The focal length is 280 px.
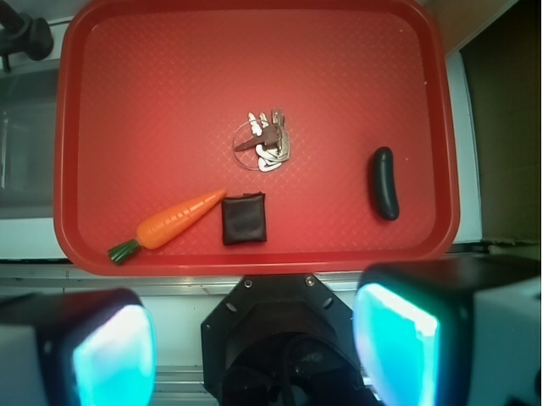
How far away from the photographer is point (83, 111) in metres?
0.286

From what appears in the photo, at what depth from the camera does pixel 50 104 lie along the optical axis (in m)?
0.296

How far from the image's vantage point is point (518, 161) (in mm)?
256

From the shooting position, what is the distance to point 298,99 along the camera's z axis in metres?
0.293

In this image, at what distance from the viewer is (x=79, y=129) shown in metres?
0.284

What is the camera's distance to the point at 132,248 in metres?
0.259

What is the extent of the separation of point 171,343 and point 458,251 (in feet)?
1.070

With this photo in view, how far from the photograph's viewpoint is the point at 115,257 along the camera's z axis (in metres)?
0.252

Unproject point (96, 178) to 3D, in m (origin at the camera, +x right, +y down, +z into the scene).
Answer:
(-0.166, -0.029, 0.281)

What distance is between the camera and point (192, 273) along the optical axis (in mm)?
259

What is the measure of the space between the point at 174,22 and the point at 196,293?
0.293 metres

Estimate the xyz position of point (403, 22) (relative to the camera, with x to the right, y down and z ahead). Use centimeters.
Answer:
(16.8, -21.2, 30.1)

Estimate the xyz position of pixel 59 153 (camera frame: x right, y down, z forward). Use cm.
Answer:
(-19.6, -5.3, 26.6)

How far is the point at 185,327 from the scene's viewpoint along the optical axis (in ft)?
0.924

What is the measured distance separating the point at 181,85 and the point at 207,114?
0.043 metres

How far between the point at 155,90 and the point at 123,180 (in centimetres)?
10.0

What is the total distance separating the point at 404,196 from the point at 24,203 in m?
0.411

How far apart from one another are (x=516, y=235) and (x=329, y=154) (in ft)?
0.697
